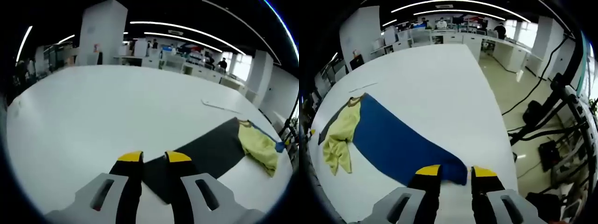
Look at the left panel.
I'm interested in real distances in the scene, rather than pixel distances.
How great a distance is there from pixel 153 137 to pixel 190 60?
19.268 feet

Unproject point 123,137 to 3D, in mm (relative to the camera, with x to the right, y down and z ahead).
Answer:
(-70, 63, 224)

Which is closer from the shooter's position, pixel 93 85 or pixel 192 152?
pixel 192 152

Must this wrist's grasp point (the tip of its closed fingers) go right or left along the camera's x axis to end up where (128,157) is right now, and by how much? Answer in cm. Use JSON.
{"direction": "left", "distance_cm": 2.5}

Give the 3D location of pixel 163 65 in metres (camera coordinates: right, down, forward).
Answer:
(0.221, -1.015, 2.078)

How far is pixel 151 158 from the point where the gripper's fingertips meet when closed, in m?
0.08

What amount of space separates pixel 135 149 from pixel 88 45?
3.02 meters

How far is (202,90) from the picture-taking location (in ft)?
1.89

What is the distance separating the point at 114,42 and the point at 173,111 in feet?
10.04

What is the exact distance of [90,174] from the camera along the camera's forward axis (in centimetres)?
12.7

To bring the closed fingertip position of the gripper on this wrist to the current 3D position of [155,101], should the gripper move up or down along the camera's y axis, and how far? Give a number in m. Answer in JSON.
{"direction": "up", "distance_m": 0.086}

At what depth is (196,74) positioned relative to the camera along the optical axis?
207.7cm

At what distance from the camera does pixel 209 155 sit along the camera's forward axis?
0.624 ft

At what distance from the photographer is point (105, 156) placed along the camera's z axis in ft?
0.56

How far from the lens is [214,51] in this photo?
4.53m

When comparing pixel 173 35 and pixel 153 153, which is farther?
pixel 173 35

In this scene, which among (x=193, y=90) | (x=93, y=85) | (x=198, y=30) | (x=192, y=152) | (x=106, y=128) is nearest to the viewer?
(x=192, y=152)

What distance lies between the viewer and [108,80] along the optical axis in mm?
555

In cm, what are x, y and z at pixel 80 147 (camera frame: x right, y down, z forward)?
(-16.7, 8.5, 16.8)

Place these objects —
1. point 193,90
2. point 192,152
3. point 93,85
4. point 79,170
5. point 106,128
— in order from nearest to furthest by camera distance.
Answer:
1. point 79,170
2. point 192,152
3. point 106,128
4. point 93,85
5. point 193,90

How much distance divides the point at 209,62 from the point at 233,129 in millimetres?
4880

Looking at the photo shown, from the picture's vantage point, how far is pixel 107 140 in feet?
0.67

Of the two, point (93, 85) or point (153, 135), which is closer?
point (153, 135)

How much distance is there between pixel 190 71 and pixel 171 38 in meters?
4.32

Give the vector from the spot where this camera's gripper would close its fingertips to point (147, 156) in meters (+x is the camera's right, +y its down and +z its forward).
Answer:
(-0.009, 0.044, 0.062)

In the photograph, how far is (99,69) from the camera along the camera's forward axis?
0.80 m

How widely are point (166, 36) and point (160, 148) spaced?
6438 mm
